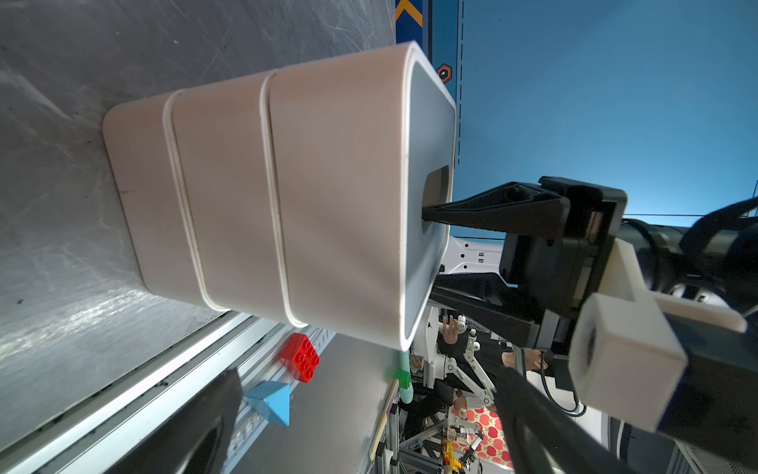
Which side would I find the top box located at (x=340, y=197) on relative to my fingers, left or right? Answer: Aligning the TCP with the top box located at (x=340, y=197) requires a shift to the left.
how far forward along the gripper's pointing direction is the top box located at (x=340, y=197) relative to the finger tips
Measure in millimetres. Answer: Moving straight along its axis, the tool tip reaches the level of the top box located at (x=340, y=197) after 42 mm.
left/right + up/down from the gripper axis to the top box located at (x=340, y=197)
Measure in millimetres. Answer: The in-plane displacement from the gripper axis to the top box located at (x=340, y=197) amounts to 13 mm to the left and 51 mm up.
